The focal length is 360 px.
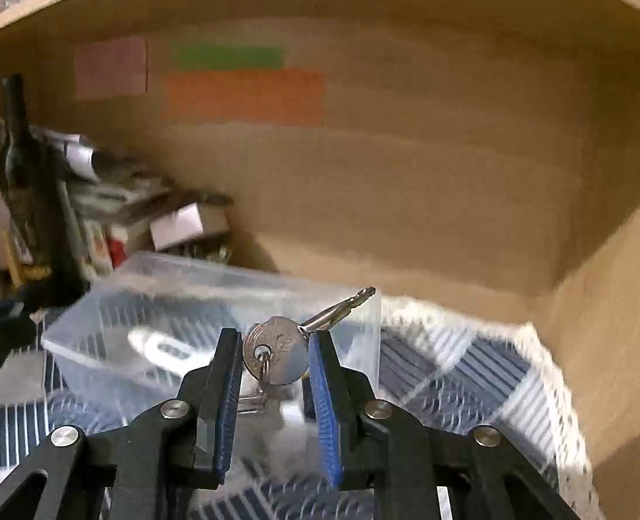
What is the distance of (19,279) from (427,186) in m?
0.537

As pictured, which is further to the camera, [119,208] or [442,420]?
[119,208]

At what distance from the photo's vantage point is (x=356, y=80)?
348mm

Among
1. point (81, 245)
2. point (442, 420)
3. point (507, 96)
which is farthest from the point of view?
point (81, 245)

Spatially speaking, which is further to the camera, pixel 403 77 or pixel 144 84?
pixel 144 84

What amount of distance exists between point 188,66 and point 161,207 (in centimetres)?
17.9

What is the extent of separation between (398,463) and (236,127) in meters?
0.407

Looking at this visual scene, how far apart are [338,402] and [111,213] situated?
0.371 m

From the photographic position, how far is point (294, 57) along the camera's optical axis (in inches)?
13.75

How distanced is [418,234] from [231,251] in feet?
0.801

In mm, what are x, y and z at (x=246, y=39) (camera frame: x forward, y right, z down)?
(348, -76, -250)

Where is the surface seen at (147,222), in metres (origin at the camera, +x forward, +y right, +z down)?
(0.397, -0.206, -0.046)

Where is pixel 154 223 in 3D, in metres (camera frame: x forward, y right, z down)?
(0.396, -0.196, -0.043)

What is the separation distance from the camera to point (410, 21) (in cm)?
30.3

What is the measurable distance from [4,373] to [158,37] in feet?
1.425

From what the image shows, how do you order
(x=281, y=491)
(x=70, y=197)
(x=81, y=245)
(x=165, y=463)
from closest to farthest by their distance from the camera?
(x=165, y=463)
(x=281, y=491)
(x=70, y=197)
(x=81, y=245)

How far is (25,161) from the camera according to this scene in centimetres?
28.5

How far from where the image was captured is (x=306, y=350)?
0.388 ft

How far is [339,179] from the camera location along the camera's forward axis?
404 millimetres

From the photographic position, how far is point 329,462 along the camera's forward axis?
0.074 metres

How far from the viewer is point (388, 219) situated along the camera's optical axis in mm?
412

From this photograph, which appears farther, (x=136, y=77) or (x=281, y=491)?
(x=136, y=77)

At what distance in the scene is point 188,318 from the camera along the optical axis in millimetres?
376
